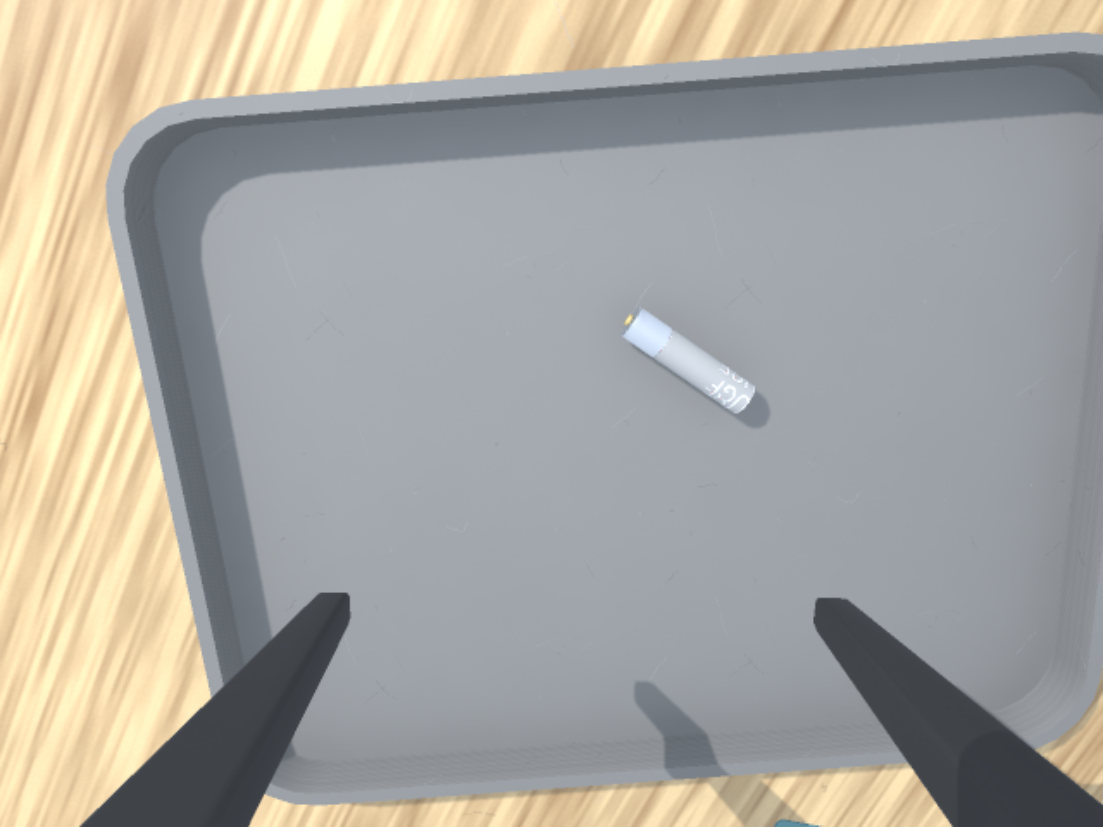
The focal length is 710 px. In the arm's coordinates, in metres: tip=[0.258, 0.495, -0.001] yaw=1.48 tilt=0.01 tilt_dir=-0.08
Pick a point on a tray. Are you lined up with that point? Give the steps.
Tray: at (578, 479)
Going straight down, the gripper lands at: (568, 472)
Error right in the picture ≈ 0.004 m
Error up in the picture ≈ -0.002 m
Picture right, in the arm's axes = (cos(yaw), sin(yaw)) = (cos(1.48), sin(1.48)) = (0.091, 0.996)
Picture up, in the arm's axes = (-sin(yaw), cos(yaw)) = (-0.996, 0.091)
Move = error right * picture right + error up * picture up = 0.004 * (0.091, 0.996) + (-0.002) * (-0.996, 0.091) = (0.002, 0.004) m
Goal = tip + move = (0.258, 0.495) + (0.002, 0.004) = (0.260, 0.499) m
Distance to move = sqrt(0.002^2 + 0.004^2) = 0.004 m
Lined up (within 0.02 m)? 0.004 < 0.02, so yes
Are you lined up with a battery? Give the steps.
Battery: at (688, 360)
Going straight down, the gripper lands at: (568, 472)
Error right in the picture ≈ 0.035 m
Error up in the picture ≈ 0.040 m
Picture right, in the arm's axes = (cos(yaw), sin(yaw)) = (cos(1.48), sin(1.48)) = (0.091, 0.996)
Picture up, in the arm's axes = (-sin(yaw), cos(yaw)) = (-0.996, 0.091)
Move = error right * picture right + error up * picture up = 0.035 * (0.091, 0.996) + 0.040 * (-0.996, 0.091) = (-0.037, 0.038) m
Goal = tip + move = (0.258, 0.495) + (-0.037, 0.038) = (0.221, 0.533) m
Distance to move = sqrt((-0.037)^2 + 0.038^2) = 0.053 m
Lined up (within 0.02 m)? 0.053 >= 0.02, so no
